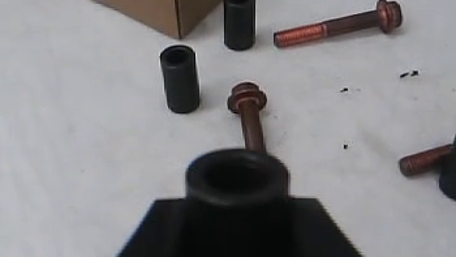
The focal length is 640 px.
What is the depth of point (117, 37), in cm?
37.2
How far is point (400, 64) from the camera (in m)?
0.35
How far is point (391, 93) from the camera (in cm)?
33.9
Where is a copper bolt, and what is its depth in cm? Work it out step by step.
Position in the image: (386, 16)
Edges: (281, 30), (401, 13)
Apparent span = √((401 − 281)² + (30 − 13)²) = 121 px
Real span ≈ 6.8 cm
Depth = focal length × real span ÷ apparent span = 640 × 6.8 ÷ 121 = 36.0 cm
